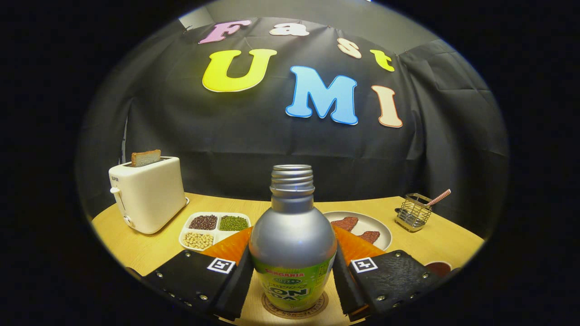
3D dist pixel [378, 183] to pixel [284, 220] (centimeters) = 69
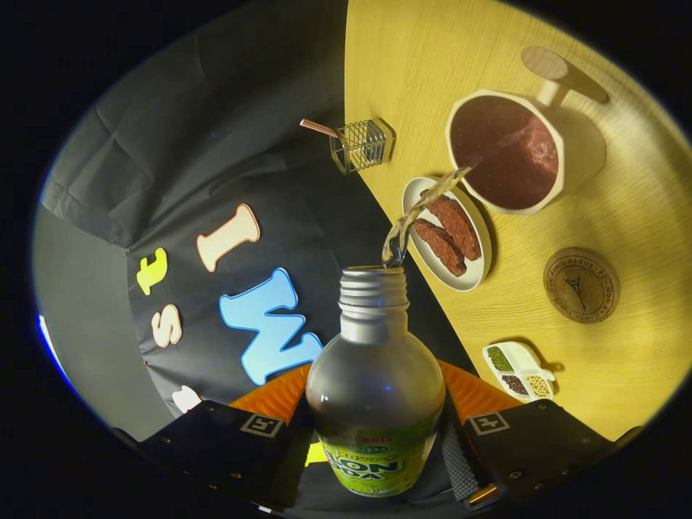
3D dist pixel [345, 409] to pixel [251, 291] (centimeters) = 66
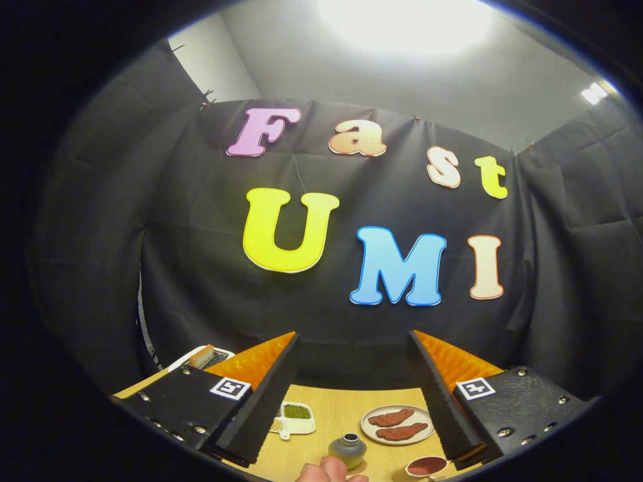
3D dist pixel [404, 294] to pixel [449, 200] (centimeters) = 45
